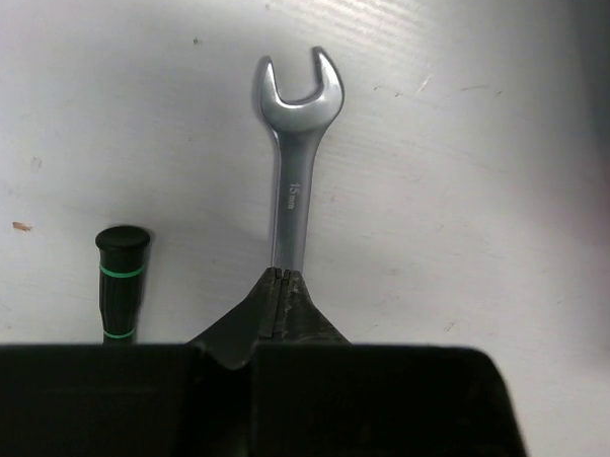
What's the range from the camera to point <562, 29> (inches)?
5.5 in

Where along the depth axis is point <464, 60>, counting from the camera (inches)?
5.6 in

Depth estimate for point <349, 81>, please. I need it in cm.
14.1 cm

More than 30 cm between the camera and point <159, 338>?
no

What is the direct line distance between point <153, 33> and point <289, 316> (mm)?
101 mm

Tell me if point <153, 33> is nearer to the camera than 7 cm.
no

